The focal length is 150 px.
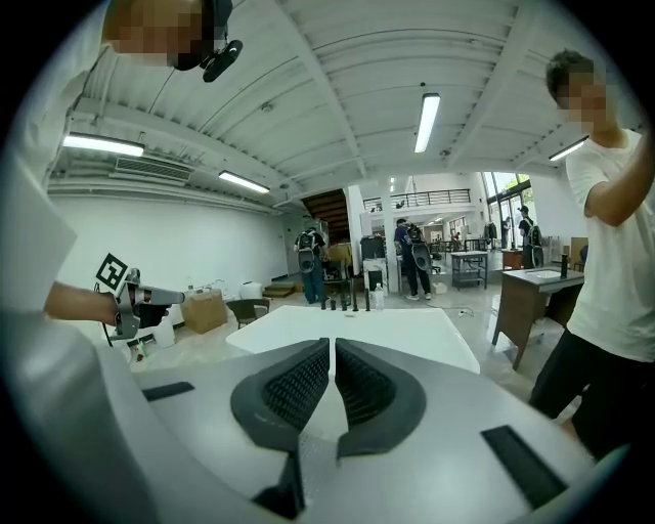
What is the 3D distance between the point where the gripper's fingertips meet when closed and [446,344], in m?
1.001

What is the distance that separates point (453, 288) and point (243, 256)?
5.273 m

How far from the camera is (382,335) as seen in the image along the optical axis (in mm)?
1101

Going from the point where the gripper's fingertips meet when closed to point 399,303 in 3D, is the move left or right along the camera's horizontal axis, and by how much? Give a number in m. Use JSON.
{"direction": "right", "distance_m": 1.301}

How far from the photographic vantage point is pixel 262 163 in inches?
99.43

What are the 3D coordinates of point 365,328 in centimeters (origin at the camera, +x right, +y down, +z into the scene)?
(28.2, 54.1, 116.0)

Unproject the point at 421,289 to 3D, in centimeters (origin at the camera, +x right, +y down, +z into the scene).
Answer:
(204.7, 65.2, 317.6)

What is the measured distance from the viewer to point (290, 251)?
18.287 feet

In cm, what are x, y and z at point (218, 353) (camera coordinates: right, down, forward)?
(-141.2, 117.9, 152.4)

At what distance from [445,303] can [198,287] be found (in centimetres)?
461.5

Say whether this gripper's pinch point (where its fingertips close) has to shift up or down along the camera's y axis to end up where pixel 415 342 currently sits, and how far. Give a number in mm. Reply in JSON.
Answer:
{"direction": "down", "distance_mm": 554}

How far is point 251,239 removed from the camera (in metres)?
4.160

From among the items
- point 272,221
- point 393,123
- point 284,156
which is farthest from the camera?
point 272,221

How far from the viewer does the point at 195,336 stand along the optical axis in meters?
1.845

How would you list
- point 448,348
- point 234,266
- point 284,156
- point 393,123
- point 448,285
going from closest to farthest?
1. point 448,348
2. point 393,123
3. point 284,156
4. point 448,285
5. point 234,266

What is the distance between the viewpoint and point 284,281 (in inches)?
192.89

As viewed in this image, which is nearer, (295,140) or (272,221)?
(295,140)

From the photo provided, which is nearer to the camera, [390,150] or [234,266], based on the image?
[390,150]

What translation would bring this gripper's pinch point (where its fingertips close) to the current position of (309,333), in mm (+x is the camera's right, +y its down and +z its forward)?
(-184, 616, 1227)

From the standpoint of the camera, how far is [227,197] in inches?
119.65

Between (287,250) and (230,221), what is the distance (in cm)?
237.4

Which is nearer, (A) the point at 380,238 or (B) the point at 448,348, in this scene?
(B) the point at 448,348

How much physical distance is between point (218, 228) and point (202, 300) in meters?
1.878

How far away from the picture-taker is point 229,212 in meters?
3.485

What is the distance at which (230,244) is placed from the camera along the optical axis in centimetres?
351.7

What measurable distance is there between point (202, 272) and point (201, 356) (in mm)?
2004

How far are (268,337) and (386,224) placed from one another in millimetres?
3207
